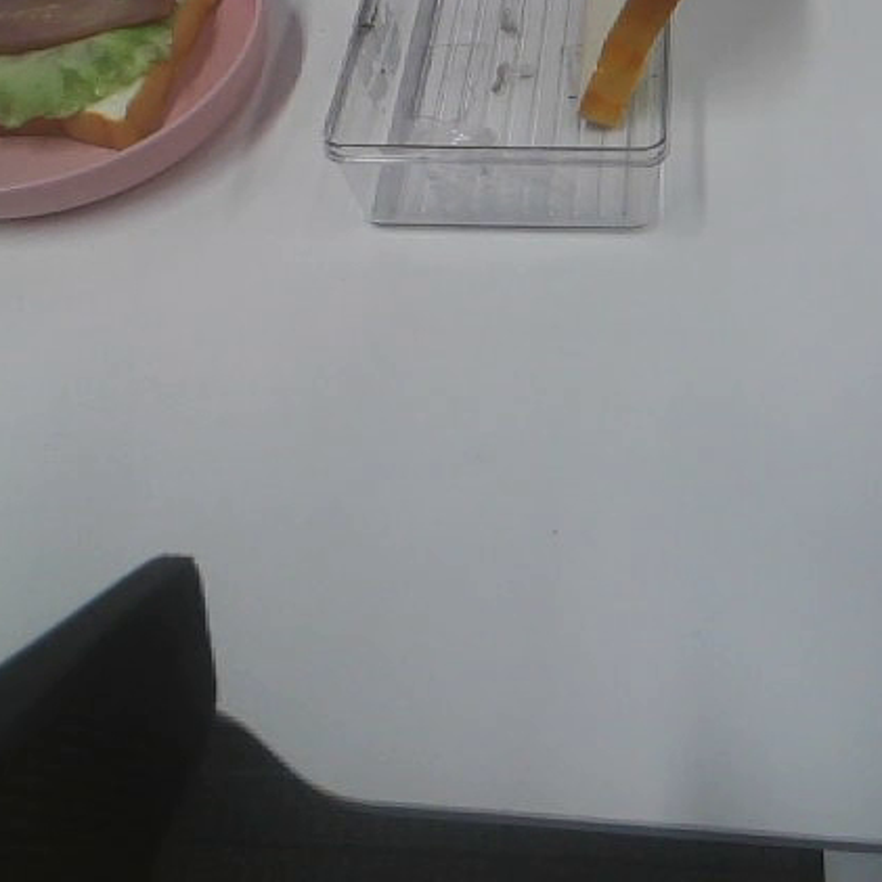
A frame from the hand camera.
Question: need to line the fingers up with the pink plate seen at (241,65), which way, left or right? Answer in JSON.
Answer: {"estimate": "left"}

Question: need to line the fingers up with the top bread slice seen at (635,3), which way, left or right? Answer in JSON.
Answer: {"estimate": "right"}

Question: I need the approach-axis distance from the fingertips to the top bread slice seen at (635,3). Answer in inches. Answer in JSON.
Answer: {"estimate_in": 12.6}

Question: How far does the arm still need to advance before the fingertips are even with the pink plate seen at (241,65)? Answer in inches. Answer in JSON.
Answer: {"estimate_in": 14.4}

